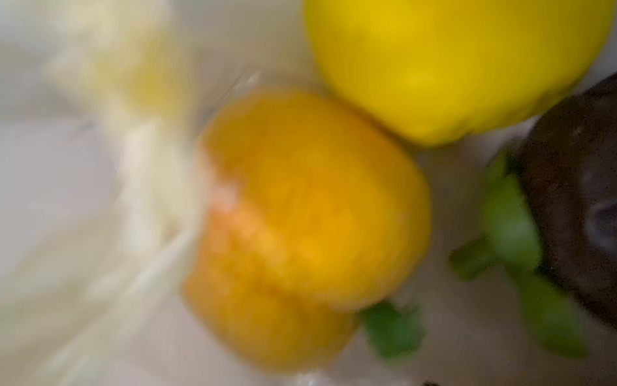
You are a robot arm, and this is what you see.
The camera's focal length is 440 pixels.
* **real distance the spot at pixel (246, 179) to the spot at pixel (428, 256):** 6.8 cm
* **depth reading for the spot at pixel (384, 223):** 9.4 cm
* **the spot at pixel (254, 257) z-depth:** 9.5 cm
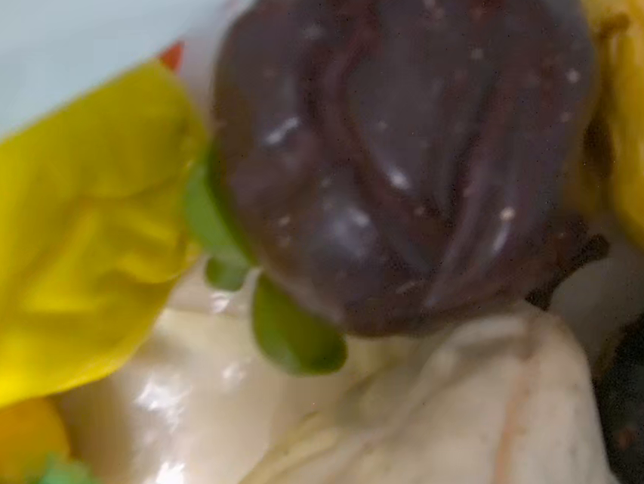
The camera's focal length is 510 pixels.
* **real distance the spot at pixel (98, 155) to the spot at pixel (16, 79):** 7.3 cm
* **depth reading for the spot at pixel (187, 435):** 12.2 cm
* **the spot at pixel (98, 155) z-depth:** 7.3 cm
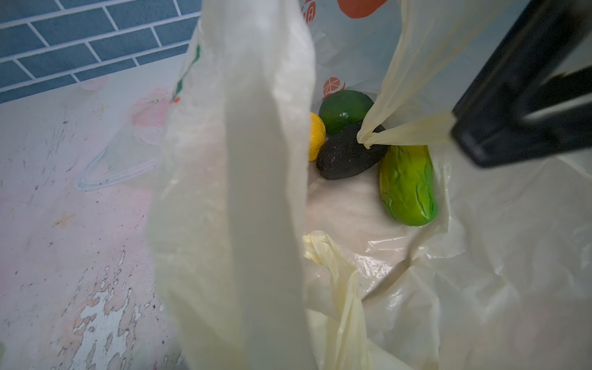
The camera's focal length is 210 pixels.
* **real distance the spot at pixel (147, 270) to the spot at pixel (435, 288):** 28.3 cm
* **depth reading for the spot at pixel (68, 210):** 27.4 cm
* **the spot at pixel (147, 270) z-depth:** 22.8 cm
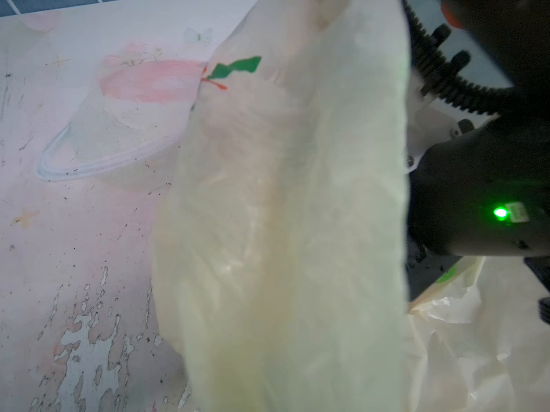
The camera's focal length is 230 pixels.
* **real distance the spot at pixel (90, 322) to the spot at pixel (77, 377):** 4.0 cm
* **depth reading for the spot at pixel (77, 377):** 17.1 cm
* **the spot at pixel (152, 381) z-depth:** 17.7 cm
